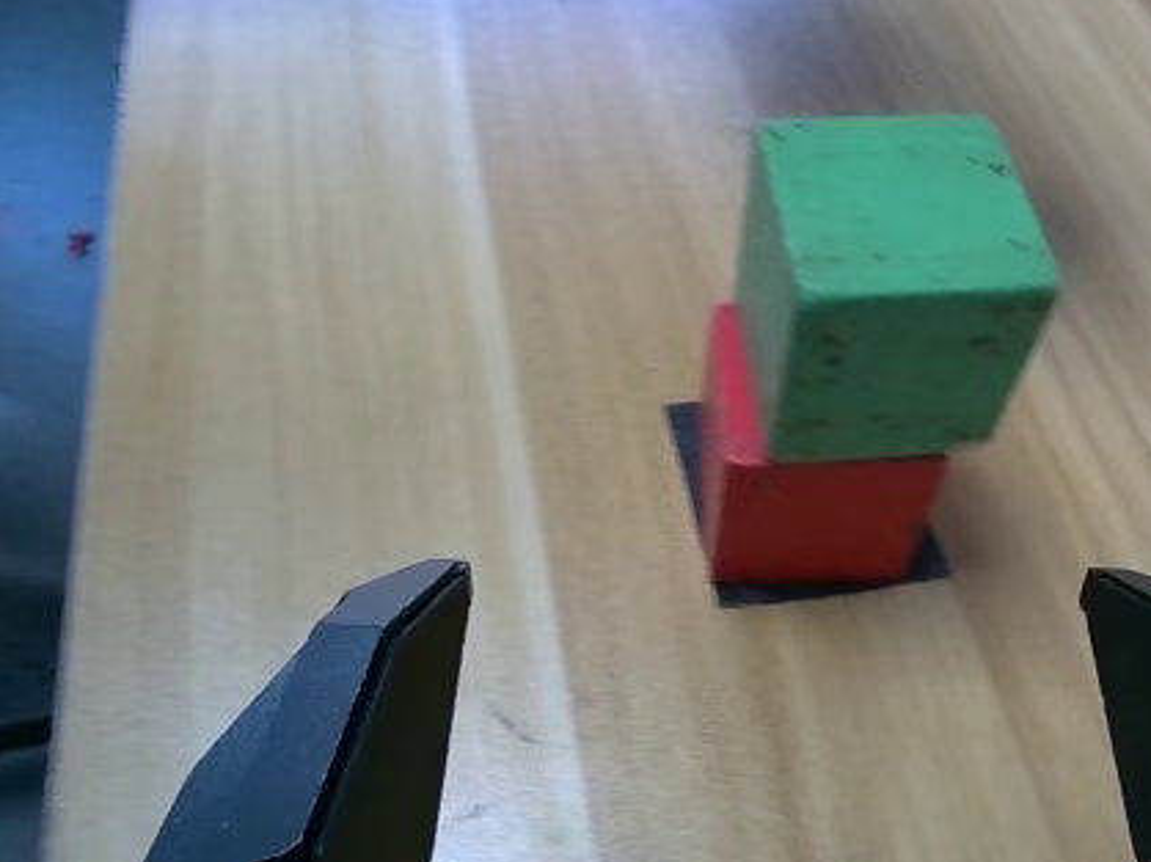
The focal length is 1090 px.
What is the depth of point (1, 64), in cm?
141.4
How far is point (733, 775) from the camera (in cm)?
18.9
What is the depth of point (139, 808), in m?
0.18
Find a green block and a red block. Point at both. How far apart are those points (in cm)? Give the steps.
Green block: at (896, 260), depth ≈ 15.3 cm
Red block: at (777, 521), depth ≈ 19.3 cm
Offset in the image plane ≈ 3.8 cm
Depth offset = 19.3 - 15.3 = 4.0 cm
Distance = √(offset in the image plane² + depth offset²) = √(3.8² + 4.0²) = 5.5 cm
